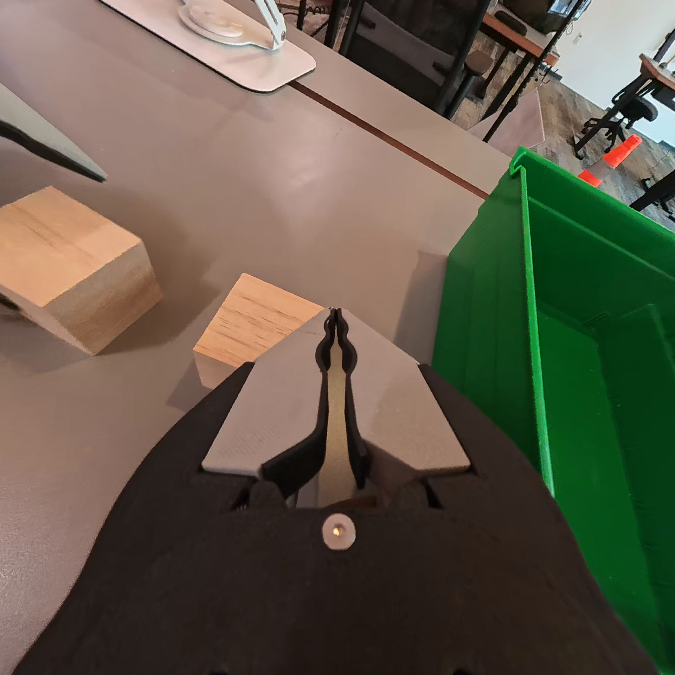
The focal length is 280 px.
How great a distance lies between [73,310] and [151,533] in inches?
4.81

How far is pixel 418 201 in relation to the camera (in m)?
0.328

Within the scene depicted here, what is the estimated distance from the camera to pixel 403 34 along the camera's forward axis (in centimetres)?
107.1

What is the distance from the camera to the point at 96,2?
0.312m

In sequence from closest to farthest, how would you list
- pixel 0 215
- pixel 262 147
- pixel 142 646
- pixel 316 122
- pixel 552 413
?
pixel 142 646, pixel 0 215, pixel 552 413, pixel 262 147, pixel 316 122

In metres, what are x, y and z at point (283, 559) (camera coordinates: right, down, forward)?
(-0.009, 0.036, 0.046)

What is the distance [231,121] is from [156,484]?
34.6 centimetres

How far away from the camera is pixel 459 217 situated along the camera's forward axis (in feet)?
1.111

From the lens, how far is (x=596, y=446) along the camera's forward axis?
23.5cm

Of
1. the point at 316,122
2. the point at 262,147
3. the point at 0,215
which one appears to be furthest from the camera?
the point at 316,122

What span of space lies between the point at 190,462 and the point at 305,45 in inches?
23.51

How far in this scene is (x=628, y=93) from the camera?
282.0cm

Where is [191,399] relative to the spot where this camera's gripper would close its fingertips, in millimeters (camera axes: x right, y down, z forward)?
(-82, 49, 8)

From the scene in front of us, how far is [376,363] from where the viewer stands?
0.096 m

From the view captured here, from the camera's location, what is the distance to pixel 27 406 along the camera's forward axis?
0.449 feet

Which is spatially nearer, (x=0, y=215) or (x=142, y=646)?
(x=142, y=646)

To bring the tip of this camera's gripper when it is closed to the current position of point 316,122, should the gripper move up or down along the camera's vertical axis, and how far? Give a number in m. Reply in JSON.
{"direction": "up", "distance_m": 0.242}

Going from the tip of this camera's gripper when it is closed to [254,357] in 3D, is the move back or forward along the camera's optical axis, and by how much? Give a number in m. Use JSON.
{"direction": "back", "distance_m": 0.022}

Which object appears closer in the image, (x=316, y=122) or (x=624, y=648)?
(x=624, y=648)

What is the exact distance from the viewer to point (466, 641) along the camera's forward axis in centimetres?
3.9

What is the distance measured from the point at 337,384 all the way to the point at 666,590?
0.831ft

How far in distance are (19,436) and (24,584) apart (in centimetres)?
6.0

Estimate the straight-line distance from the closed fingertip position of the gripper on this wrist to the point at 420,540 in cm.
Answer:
11.6

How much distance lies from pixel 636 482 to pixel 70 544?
364 mm

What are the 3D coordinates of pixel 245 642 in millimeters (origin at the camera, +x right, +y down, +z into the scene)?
(-13, 41, 38)

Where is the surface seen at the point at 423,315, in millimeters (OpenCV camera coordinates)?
(74, -19, 246)

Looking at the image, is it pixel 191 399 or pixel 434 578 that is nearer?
pixel 434 578
